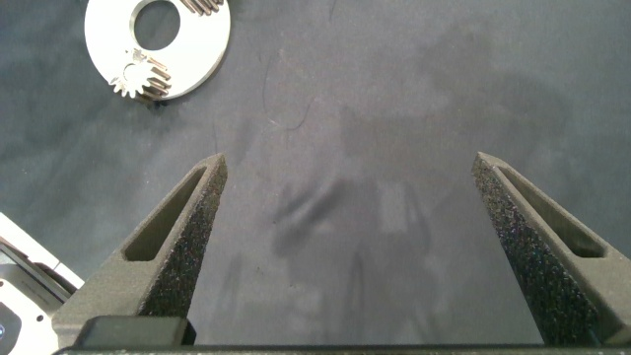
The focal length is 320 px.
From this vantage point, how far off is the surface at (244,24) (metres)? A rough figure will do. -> Depth: 0.29 m.
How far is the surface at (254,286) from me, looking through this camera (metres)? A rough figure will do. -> I'd estimate 0.29 m.
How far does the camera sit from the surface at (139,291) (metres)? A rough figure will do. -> 0.07 m, roughly.
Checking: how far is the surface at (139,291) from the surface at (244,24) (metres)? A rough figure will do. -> Close to 0.28 m.
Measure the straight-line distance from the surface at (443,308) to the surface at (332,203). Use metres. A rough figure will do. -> Estimated: 0.13 m.
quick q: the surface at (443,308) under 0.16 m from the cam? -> no
